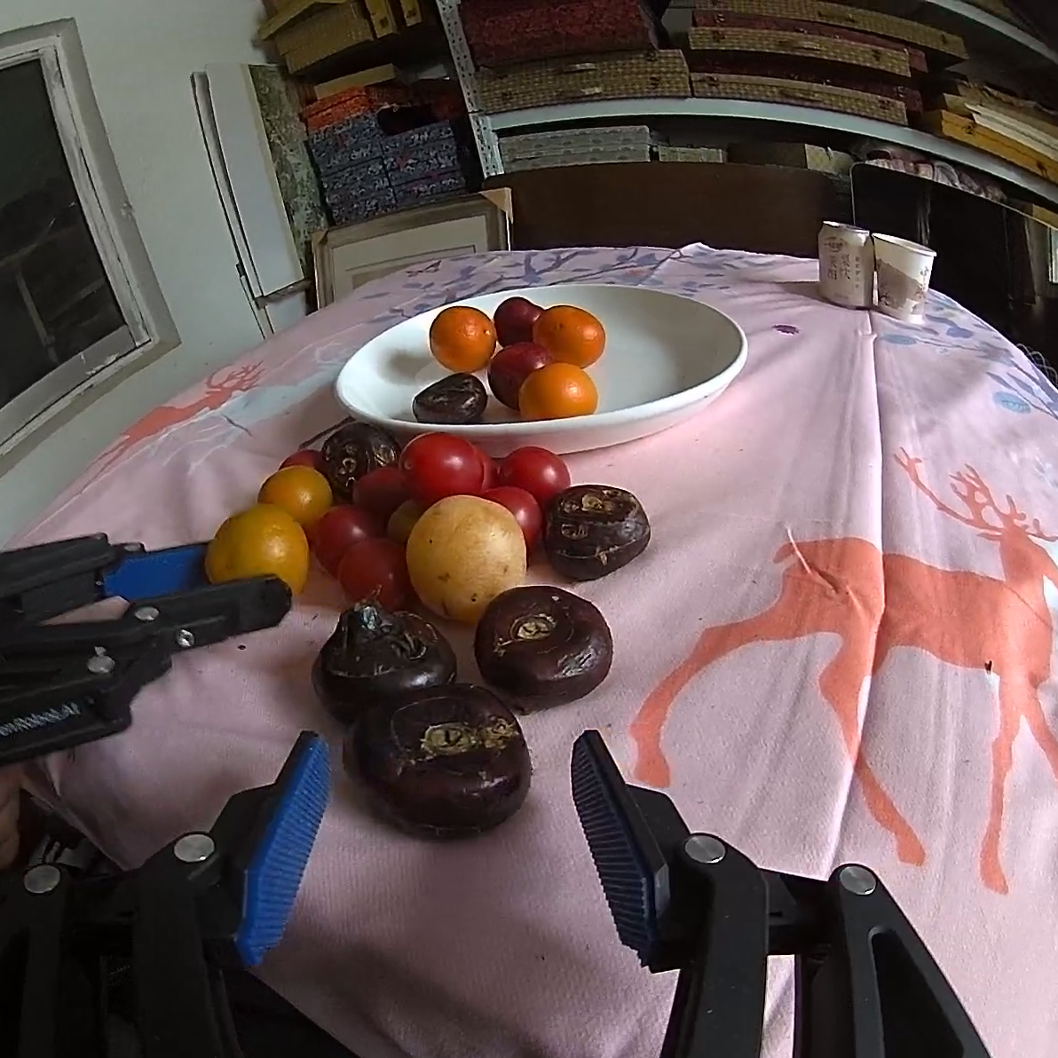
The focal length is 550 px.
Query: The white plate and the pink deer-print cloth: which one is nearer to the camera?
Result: pink deer-print cloth
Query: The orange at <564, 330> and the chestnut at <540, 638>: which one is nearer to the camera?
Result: chestnut
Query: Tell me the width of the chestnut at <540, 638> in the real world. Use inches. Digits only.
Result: 1.6
